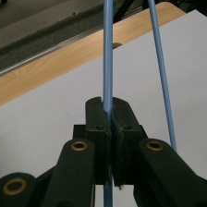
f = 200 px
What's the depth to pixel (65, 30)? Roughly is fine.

141 cm

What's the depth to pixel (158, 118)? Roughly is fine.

39 cm

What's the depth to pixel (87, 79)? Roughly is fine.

44 cm

